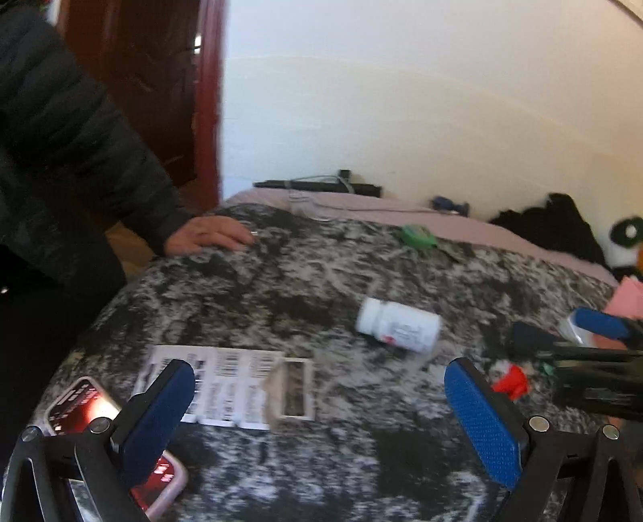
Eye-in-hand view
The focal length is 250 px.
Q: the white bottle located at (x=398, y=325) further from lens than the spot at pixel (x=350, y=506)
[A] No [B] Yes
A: [B] Yes
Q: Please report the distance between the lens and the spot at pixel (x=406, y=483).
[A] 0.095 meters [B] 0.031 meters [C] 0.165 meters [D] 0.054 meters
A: [C] 0.165 meters
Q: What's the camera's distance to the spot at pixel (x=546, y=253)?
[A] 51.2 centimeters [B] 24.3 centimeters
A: [A] 51.2 centimeters
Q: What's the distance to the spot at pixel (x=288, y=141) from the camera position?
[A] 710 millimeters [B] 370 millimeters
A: [A] 710 millimeters
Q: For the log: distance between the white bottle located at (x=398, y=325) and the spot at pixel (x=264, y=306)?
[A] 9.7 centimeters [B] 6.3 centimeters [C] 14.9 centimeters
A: [C] 14.9 centimeters
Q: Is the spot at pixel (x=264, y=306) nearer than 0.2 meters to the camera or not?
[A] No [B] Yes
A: [A] No
